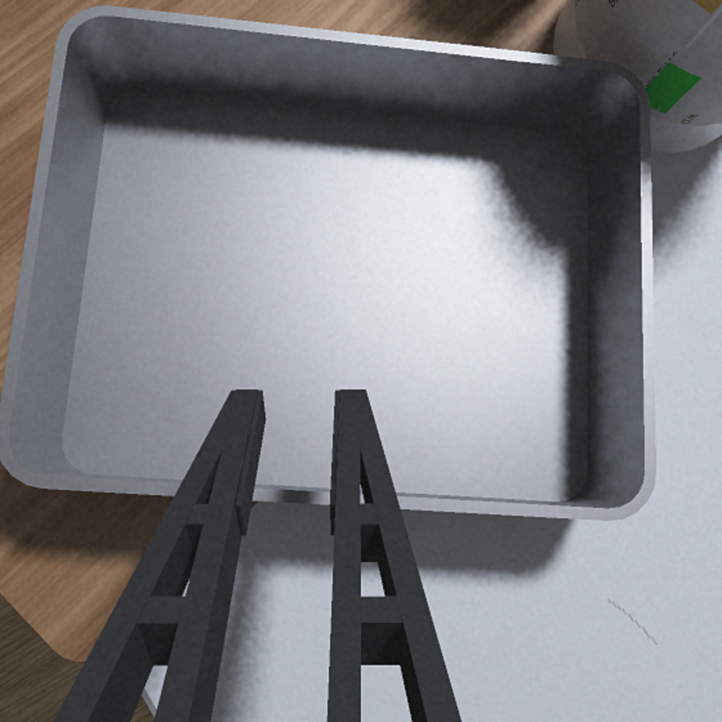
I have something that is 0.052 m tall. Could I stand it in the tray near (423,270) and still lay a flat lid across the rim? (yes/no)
No
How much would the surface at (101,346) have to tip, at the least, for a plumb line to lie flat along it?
90 degrees
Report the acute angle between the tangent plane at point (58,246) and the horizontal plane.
90 degrees
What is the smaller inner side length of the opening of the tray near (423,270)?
0.099 m
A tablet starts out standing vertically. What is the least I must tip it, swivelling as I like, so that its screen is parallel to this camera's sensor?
79 degrees
